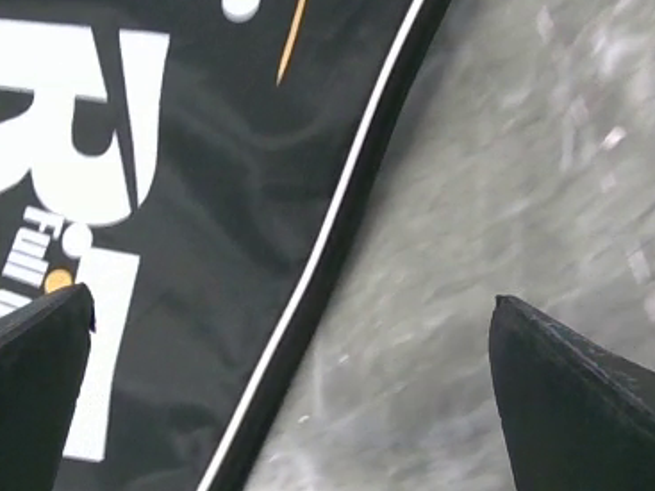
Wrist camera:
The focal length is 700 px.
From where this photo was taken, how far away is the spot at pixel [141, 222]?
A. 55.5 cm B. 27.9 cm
B. 27.9 cm
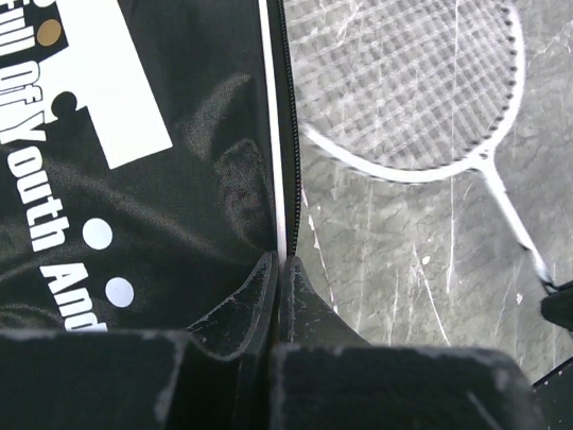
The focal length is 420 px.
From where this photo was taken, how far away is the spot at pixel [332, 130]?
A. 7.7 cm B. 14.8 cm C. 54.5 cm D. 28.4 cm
D. 28.4 cm
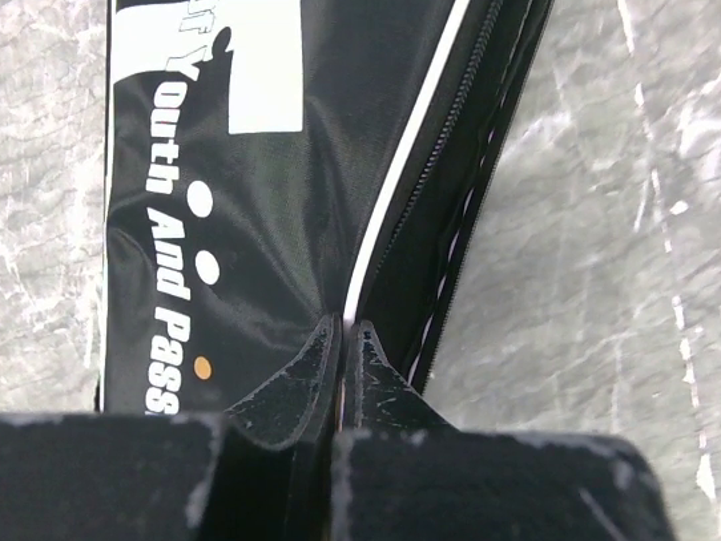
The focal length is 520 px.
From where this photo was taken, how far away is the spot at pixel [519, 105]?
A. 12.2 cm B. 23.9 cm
B. 23.9 cm
